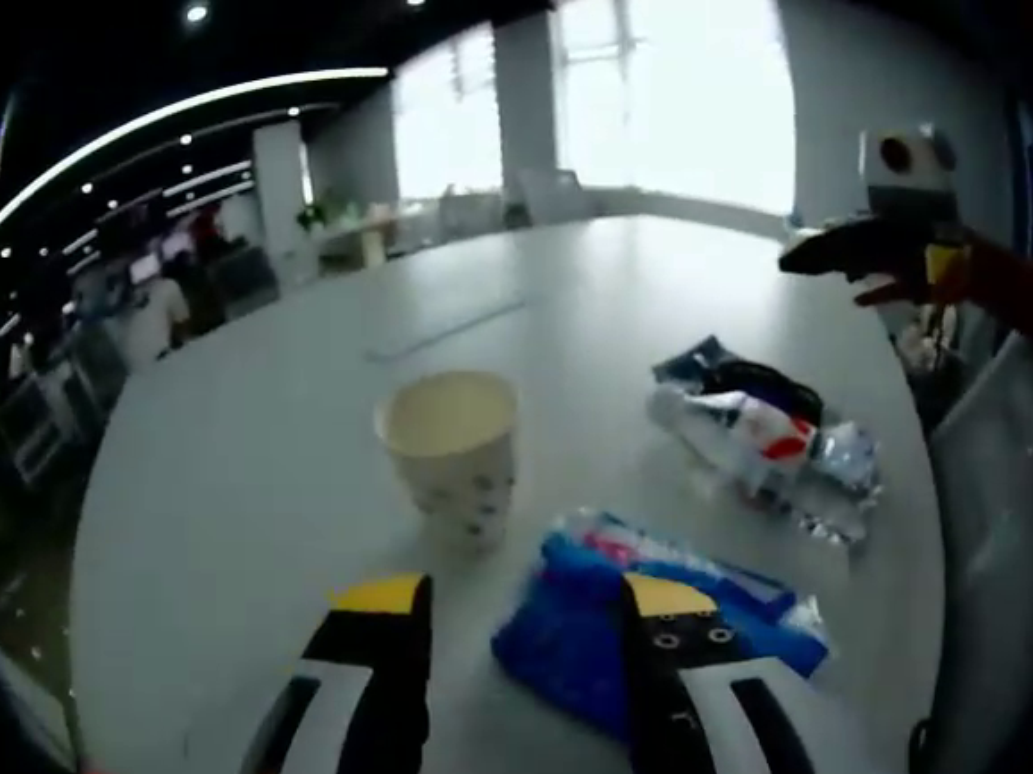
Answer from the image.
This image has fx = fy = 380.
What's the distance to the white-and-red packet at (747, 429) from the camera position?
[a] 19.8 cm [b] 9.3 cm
a
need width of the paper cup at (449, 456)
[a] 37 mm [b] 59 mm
b
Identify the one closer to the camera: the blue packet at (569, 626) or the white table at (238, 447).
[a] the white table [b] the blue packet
b
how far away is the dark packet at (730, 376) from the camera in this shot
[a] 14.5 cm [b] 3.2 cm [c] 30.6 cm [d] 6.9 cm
c
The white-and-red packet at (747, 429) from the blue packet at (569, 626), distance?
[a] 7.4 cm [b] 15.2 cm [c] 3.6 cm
b
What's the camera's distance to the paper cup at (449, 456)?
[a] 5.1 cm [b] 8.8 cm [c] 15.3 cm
c
